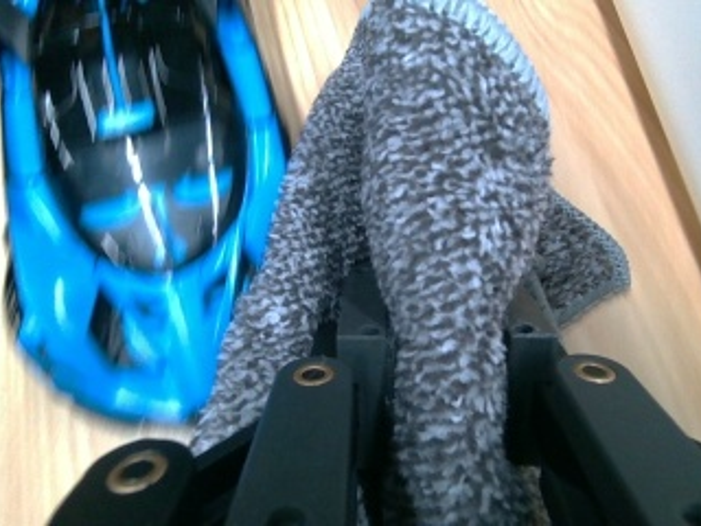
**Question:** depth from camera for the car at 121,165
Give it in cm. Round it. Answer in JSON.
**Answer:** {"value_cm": 11}

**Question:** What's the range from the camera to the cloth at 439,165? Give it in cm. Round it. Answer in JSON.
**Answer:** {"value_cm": 7}

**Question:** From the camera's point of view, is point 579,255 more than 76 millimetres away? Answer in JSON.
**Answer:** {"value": true}

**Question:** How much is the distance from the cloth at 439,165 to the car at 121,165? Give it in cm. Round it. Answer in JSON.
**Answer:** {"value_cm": 7}

